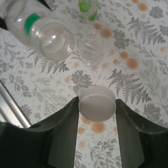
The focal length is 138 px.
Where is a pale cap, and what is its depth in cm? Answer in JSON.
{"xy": [97, 102], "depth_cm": 13.6}
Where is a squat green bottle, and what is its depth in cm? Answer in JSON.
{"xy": [88, 6], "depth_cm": 42.3}
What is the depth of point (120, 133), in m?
0.115
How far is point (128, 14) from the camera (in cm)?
53.0
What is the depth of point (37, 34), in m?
0.123
